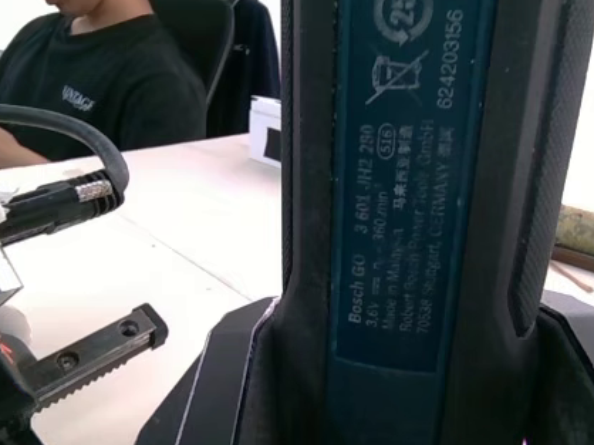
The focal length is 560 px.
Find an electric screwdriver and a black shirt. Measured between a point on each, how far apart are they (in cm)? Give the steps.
Electric screwdriver: at (436, 66), depth ≈ 5.8 cm
Black shirt: at (121, 77), depth ≈ 87.4 cm
Gap across the image ≈ 46.4 cm
Depth gap = 87.4 - 5.8 = 81.6 cm
Total distance = √(gap across the image² + depth gap²) = √(46.4² + 81.6²) = 93.9 cm
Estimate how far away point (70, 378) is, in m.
0.163
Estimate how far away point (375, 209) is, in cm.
6.3
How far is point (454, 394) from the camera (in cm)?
7.0
